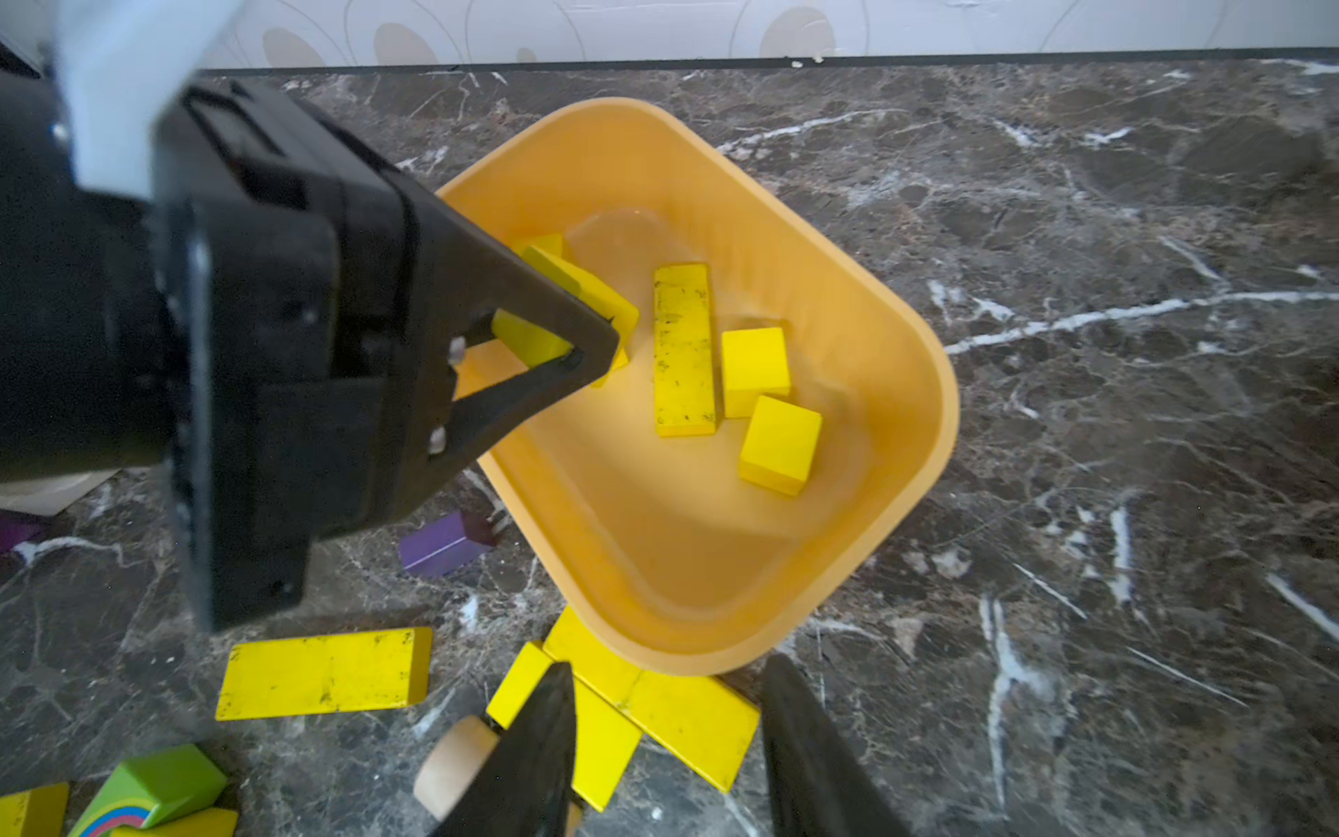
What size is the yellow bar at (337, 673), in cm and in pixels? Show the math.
Actual size ≈ 9.2 cm
Edge pixels: (223, 683), (429, 665)
Size in pixels = √((429 − 223)² + (683 − 665)²) = 207 px
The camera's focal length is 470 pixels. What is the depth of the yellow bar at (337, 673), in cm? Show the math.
Distance = focal length × actual size ÷ size in pixels = 470 × 9.2 ÷ 207 = 20.9 cm
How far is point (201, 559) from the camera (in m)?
0.07
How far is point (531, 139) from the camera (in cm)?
24.4
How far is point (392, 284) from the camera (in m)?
0.08
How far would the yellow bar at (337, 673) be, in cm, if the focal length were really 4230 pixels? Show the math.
Distance = focal length × actual size ÷ size in pixels = 4230 × 9.2 ÷ 207 = 188.0 cm
